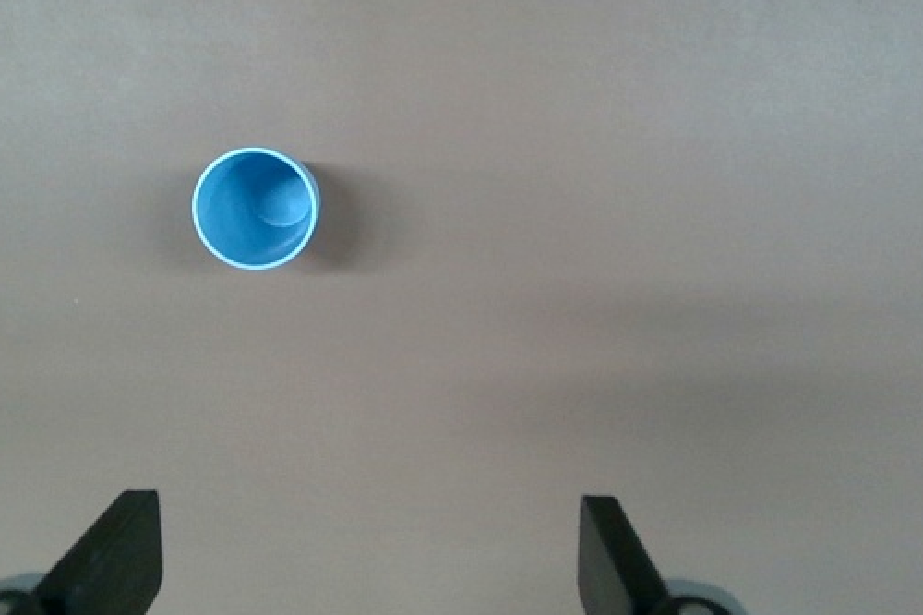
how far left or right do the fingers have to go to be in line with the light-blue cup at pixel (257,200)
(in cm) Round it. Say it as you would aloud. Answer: left: twelve centimetres
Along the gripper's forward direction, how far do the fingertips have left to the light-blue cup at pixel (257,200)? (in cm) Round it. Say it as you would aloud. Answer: forty-one centimetres
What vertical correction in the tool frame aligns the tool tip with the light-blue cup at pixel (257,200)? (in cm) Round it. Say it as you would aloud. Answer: up: five centimetres
